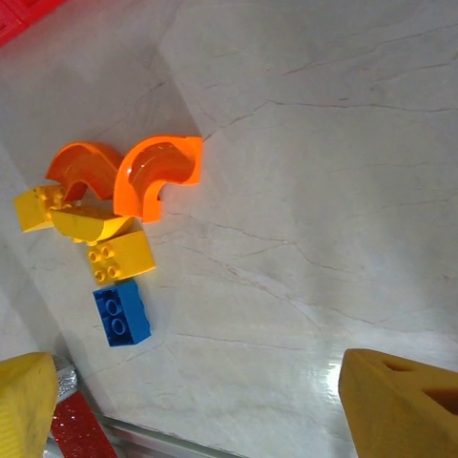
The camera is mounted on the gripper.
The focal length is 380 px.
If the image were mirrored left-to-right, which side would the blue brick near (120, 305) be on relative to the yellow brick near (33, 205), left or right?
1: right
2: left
2: left
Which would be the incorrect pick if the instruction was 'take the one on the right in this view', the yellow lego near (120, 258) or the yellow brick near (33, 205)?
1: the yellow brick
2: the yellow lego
1: the yellow brick
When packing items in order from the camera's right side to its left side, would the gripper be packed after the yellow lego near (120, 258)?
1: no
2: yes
1: no
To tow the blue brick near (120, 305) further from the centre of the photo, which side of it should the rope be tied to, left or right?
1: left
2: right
1: left
